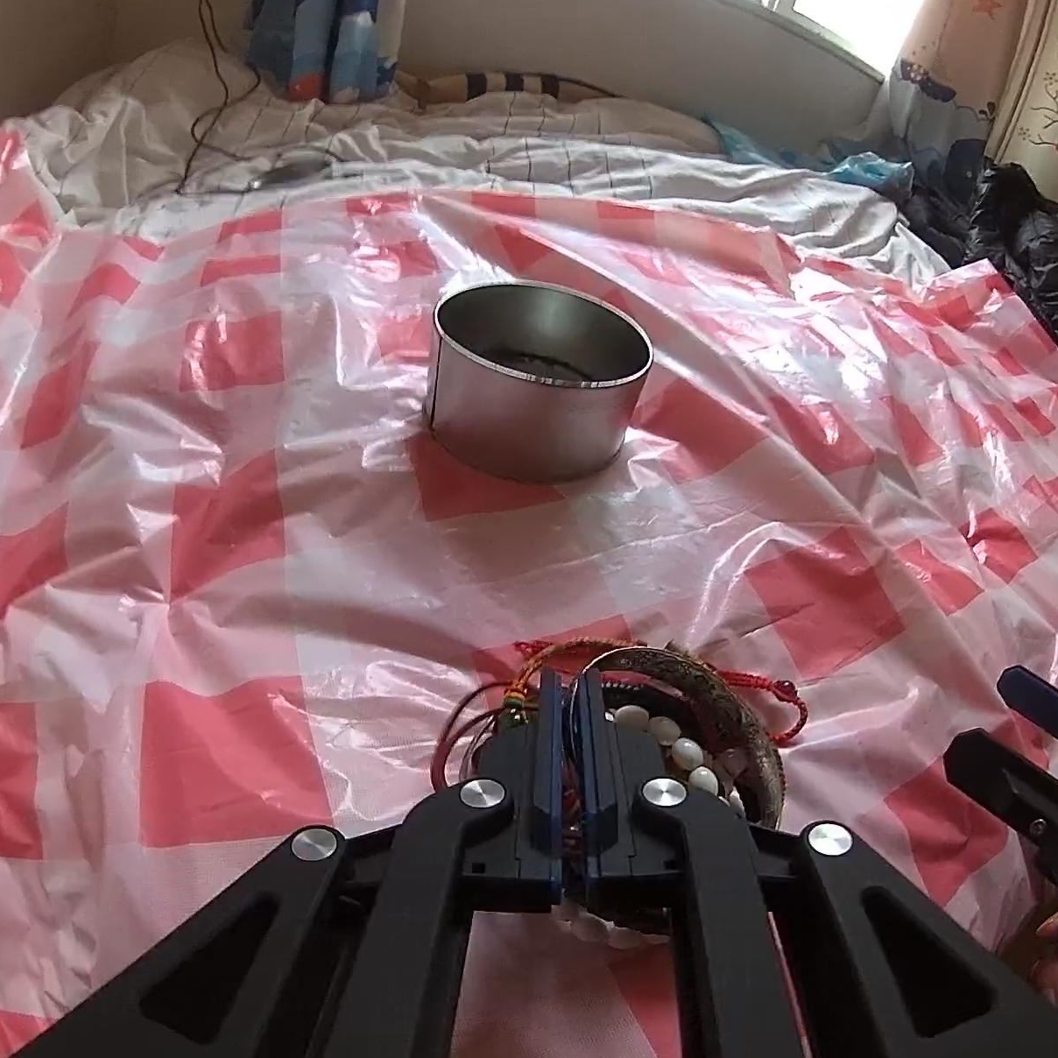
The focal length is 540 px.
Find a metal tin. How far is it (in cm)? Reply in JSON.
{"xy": [542, 392], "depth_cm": 19.5}
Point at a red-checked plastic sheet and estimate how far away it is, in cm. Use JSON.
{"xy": [214, 506], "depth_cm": 18.8}
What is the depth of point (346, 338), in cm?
25.1
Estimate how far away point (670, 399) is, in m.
0.264
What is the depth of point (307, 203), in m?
0.363
